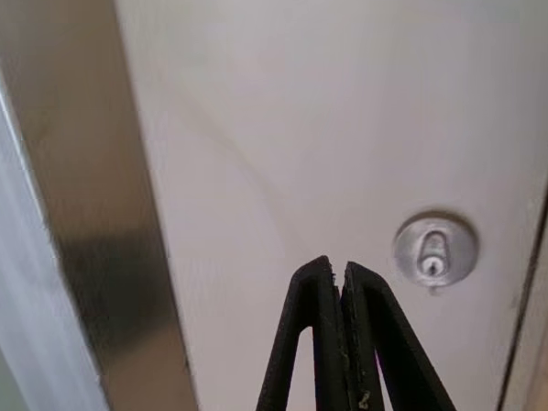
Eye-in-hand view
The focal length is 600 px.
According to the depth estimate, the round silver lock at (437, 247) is 0.354 m from the camera.
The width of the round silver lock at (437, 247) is 0.050 m.
